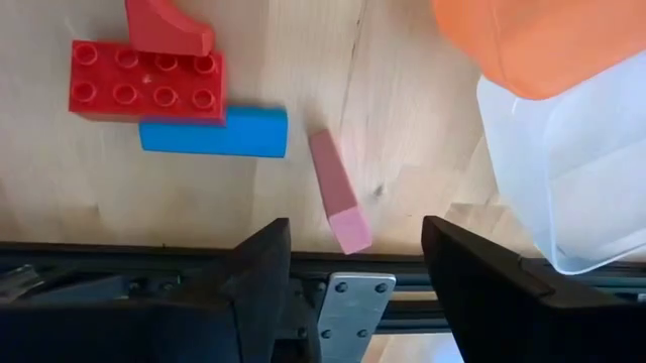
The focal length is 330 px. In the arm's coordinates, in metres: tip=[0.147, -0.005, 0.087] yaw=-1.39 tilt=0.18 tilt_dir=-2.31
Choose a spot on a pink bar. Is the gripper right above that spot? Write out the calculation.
Pink bar: at (338, 192)
Where the gripper would land: (336, 176)
Gap right in the image ≈ 0.000 m
Gap up in the image ≈ -0.004 m
Image right, in the arm's axes = (cos(yaw), sin(yaw)) = (cos(-1.39), sin(-1.39)) = (0.180, -0.984)
Image up, in the arm's axes = (-sin(yaw), cos(yaw)) = (0.984, 0.180)
Move = gap right · image right + gap up · image up = 0.000 · (0.180, -0.984) + (-0.004) · (0.984, 0.180) = (-0.004, -0.001) m
New position = tip + move = (0.147, -0.005) + (-0.004, -0.001) = (0.143, -0.006) m
Length of the move = √((-0.004)² + (-0.001)²) = 0.004 m
Lined up (within 0.02 m)? 0.004 < 0.02, so yes
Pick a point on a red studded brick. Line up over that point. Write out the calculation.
Red studded brick: at (148, 82)
Where the gripper would land: (336, 176)
Gap right in the image ≈ -0.080 m
Gap up in the image ≈ 0.038 m
Image right, in the arm's axes = (cos(yaw), sin(yaw)) = (cos(-1.39), sin(-1.39)) = (0.180, -0.984)
Image up, in the arm's axes = (-sin(yaw), cos(yaw)) = (0.984, 0.180)
Move = gap right · image right + gap up · image up = -0.080 · (0.180, -0.984) + 0.038 · (0.984, 0.180) = (0.023, 0.086) m
New position = tip + move = (0.147, -0.005) + (0.023, 0.086) = (0.170, 0.081) m
Length of the move = √(0.023² + 0.086²) = 0.089 m
Lined up before the move (within 0.02 m)? 0.089 ≥ 0.02, so no
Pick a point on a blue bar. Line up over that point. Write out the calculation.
Blue bar: at (215, 131)
Where the gripper would land: (336, 176)
Gap right in the image ≈ -0.058 m
Gap up in the image ≈ 0.010 m
Image right, in the arm's axes = (cos(yaw), sin(yaw)) = (cos(-1.39), sin(-1.39)) = (0.180, -0.984)
Image up, in the arm's axes = (-sin(yaw), cos(yaw)) = (0.984, 0.180)
Move = gap right · image right + gap up · image up = -0.058 · (0.180, -0.984) + 0.010 · (0.984, 0.180) = (-0.001, 0.059) m
New position = tip + move = (0.147, -0.005) + (-0.001, 0.059) = (0.146, 0.054) m
Length of the move = √((-0.001)² + 0.059²) = 0.059 m
Lined up before the move (within 0.02 m)? 0.059 ≥ 0.02, so no
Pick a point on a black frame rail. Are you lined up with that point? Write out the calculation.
Black frame rail: at (404, 315)
Where the gripper would land: (336, 176)
Gap right in the image ≈ 0.069 m
Gap up in the image ≈ -0.166 m
Image right, in the arm's axes = (cos(yaw), sin(yaw)) = (cos(-1.39), sin(-1.39)) = (0.180, -0.984)
Image up, in the arm's axes = (-sin(yaw), cos(yaw)) = (0.984, 0.180)
Move = gap right · image right + gap up · image up = 0.069 · (0.180, -0.984) + (-0.166) · (0.984, 0.180) = (-0.151, -0.098) m
New position = tip + move = (0.147, -0.005) + (-0.151, -0.098) = (-0.004, -0.103) m
Length of the move = √((-0.151)² + (-0.098)²) = 0.180 m
Lined up (within 0.02 m)? 0.180 ≥ 0.02, so no
